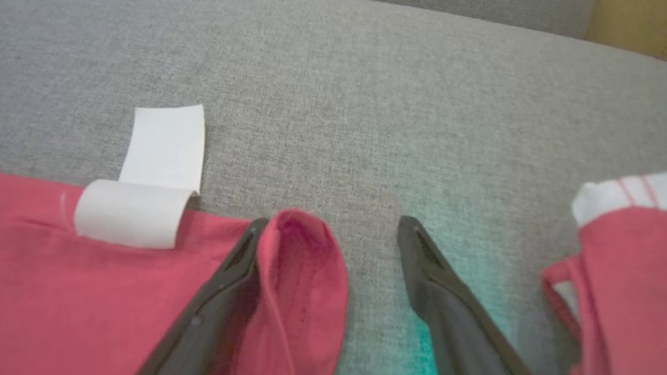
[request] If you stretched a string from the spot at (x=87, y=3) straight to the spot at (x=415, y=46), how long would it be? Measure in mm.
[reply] About 167 mm apart.
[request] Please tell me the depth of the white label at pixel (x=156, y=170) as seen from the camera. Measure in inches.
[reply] I'd say 4.1 in.
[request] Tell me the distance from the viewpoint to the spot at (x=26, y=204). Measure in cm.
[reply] Roughly 8.8 cm from the viewpoint.
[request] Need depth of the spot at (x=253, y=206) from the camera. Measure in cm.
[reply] About 10.2 cm from the camera.
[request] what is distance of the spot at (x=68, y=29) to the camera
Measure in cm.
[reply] I'd estimate 14.2 cm.
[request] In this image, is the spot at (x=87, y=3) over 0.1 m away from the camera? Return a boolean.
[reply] true
